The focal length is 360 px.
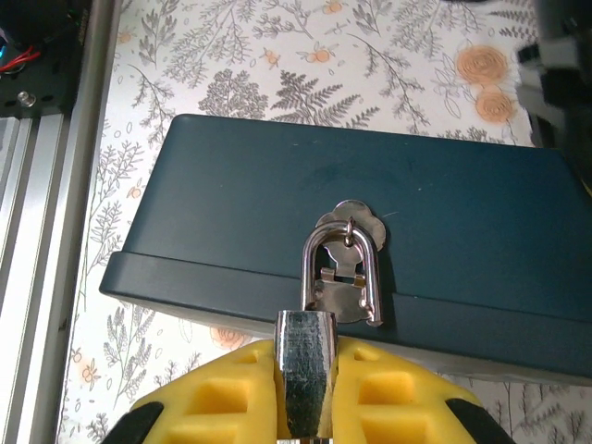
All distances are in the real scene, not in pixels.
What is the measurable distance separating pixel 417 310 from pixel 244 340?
0.500ft

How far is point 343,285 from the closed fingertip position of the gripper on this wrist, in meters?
0.029

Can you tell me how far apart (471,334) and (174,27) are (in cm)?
36.5

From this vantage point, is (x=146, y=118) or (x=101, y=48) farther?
(x=101, y=48)

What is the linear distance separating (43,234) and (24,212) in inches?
1.18

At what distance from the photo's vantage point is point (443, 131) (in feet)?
0.890

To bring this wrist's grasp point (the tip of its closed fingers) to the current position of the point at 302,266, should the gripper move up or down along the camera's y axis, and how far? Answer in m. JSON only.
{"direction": "up", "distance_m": 0.022}

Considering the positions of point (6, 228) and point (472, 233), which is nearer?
point (472, 233)

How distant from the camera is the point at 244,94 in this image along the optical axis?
0.304 metres

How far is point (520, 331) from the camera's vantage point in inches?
4.08

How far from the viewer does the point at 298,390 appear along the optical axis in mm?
78

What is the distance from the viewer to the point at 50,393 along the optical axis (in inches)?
9.35

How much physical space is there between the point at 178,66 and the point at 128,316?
0.220 m

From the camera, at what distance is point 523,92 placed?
0.439ft

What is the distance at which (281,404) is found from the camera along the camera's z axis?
7.6 cm

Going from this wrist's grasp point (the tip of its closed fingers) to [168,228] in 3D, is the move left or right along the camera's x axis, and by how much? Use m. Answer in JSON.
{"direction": "left", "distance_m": 0.047}

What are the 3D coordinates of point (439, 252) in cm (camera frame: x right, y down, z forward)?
(4.7, 1.0, 11.9)

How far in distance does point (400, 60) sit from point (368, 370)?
0.288 m

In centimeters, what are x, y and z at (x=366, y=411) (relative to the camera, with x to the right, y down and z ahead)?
(1.1, 3.2, 6.0)

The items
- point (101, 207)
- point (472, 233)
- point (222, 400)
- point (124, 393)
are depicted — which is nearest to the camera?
point (222, 400)

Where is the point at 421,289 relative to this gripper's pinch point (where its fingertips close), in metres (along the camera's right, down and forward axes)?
(0.038, -0.014, 0.021)

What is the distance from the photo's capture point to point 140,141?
0.984 ft

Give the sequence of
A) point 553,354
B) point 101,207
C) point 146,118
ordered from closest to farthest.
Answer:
point 553,354
point 101,207
point 146,118

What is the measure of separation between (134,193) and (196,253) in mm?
188

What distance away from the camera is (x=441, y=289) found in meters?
0.114

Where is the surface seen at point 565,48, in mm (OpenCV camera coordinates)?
(80, -52, 107)

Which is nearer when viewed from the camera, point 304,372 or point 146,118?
point 304,372
